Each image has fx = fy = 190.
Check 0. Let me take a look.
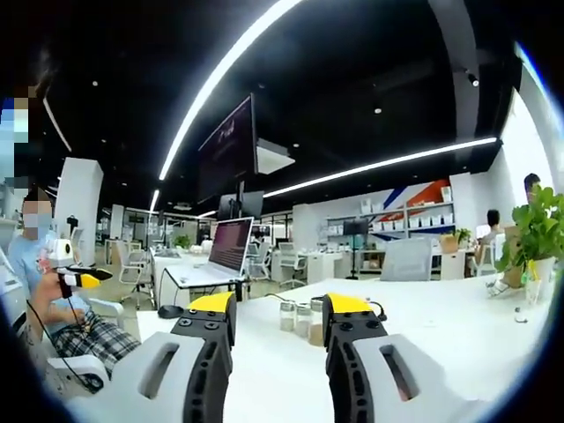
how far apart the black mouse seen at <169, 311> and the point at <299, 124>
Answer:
3.10 m
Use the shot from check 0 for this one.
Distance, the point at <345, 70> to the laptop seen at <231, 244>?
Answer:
2.33 m
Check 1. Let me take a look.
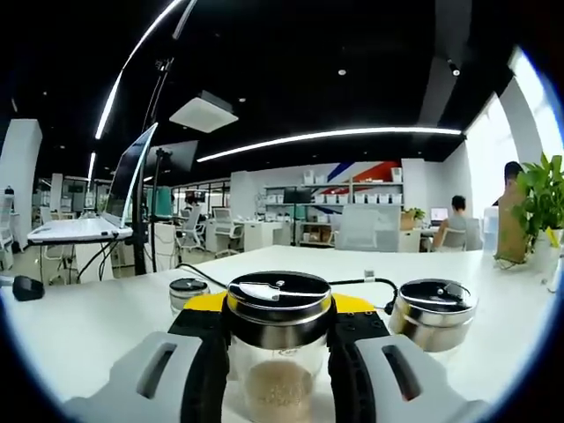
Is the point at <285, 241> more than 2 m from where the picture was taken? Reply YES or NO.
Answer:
YES
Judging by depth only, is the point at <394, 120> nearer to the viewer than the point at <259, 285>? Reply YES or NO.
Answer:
NO
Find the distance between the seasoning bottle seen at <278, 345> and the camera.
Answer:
0.07 m
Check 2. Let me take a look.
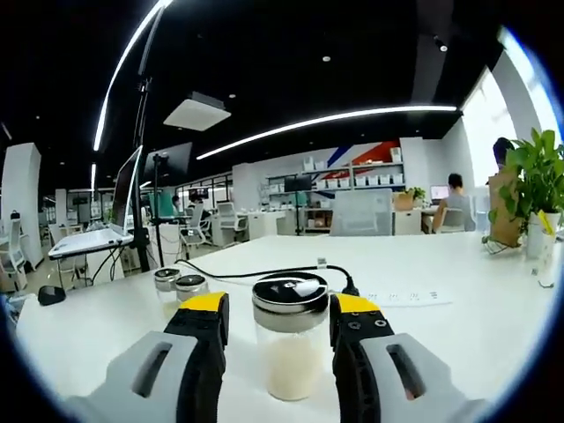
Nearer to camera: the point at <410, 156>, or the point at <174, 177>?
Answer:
The point at <174, 177>
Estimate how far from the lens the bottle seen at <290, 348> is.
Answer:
0.10 m
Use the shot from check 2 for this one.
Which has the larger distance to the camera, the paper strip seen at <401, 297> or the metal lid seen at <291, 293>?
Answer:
The paper strip
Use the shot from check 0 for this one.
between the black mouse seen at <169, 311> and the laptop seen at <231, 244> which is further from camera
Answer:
The laptop
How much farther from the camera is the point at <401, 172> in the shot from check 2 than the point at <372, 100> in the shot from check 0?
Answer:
1.77 m
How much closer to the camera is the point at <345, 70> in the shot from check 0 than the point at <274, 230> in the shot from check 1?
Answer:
2.01 m
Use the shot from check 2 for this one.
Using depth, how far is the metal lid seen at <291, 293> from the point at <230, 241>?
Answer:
3.79 m
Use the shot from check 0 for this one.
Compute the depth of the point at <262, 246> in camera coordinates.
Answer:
3.07 m
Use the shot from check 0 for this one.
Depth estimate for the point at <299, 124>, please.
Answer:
2.90 m
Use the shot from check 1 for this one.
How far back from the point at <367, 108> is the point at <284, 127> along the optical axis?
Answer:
0.97 m
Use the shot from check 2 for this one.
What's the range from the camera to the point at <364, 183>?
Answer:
4.37 m
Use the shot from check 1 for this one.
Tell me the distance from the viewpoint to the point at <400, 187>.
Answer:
4.03 m
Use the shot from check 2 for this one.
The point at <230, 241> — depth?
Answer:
3.71 m
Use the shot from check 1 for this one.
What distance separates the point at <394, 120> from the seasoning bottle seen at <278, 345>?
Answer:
4.21 m
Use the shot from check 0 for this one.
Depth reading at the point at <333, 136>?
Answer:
3.14 m
